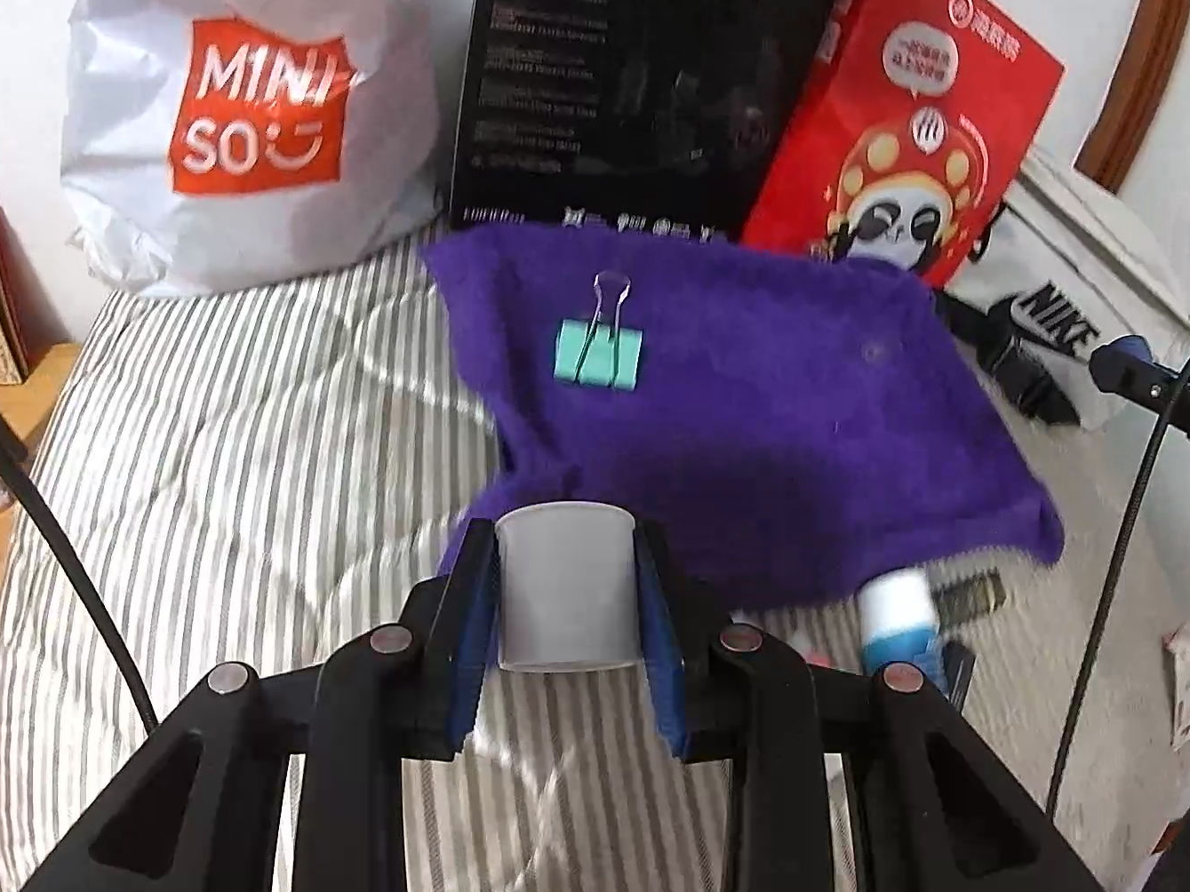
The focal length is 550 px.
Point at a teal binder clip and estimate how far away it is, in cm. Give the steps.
Location: (601, 354)
Edges: (561, 324), (642, 334)
Apparent size = sqrt((642 - 561)**2 + (334 - 324)**2) = 82 px
Actual size ~ 4.1 cm
Distance from the camera = focal length * actual size / apparent size = 550 * 4.1 / 82 = 27.5 cm
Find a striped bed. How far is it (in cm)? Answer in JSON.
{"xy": [233, 455], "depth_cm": 21.5}
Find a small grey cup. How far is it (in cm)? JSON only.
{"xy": [563, 584], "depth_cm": 9.7}
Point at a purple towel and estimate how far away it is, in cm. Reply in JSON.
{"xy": [749, 418], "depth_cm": 27.9}
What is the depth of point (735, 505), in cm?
24.3
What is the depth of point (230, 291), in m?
0.275
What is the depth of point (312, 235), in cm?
26.0
